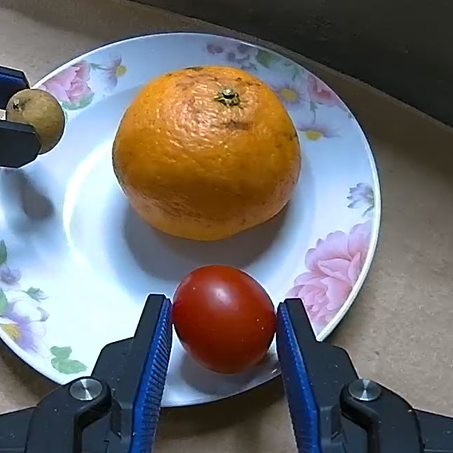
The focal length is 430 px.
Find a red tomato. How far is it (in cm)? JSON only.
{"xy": [224, 318], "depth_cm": 11.5}
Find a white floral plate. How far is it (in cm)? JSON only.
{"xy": [52, 249], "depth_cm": 17.8}
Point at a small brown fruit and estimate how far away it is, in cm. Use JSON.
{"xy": [38, 120], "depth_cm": 15.1}
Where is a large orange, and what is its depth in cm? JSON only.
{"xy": [207, 151], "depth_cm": 14.3}
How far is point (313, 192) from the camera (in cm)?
17.7
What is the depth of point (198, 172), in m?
0.14
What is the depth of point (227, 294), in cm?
11.9
